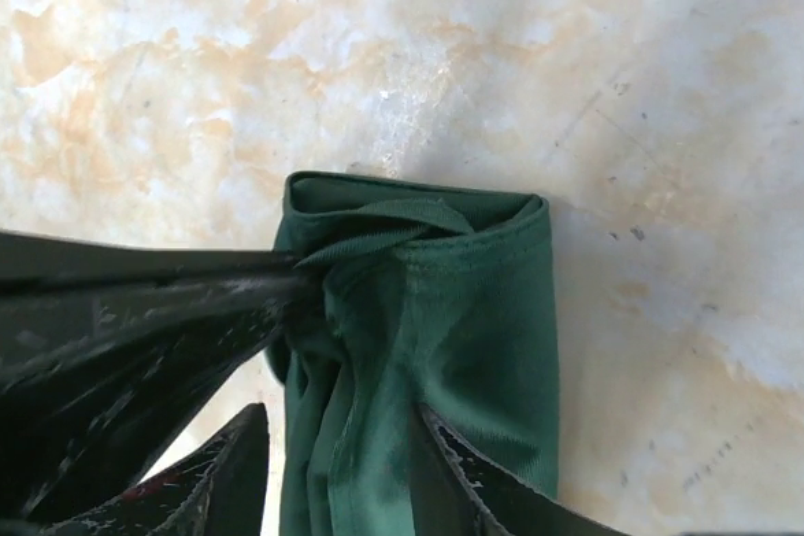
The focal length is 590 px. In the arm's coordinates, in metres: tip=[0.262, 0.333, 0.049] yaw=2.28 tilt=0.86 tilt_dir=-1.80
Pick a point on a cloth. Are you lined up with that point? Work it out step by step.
Cloth: at (432, 335)
Going straight down, the gripper lands at: (353, 407)
Error right in the image: about 0.021 m
Error up in the image: about 0.021 m
Image right, in the arm's axes = (cos(yaw), sin(yaw)) = (cos(2.28), sin(2.28)) = (-0.651, 0.759)
Image up, in the arm's axes = (-sin(yaw), cos(yaw)) = (-0.759, -0.651)
Move = error right * image right + error up * image up = 0.021 * (-0.651, 0.759) + 0.021 * (-0.759, -0.651) = (-0.030, 0.002) m
New position = tip + move = (0.262, 0.333) + (-0.030, 0.002) = (0.232, 0.335) m
Length of the move = sqrt((-0.030)^2 + 0.002^2) = 0.030 m
Lined up (within 0.02 m)? 0.030 >= 0.02, so no
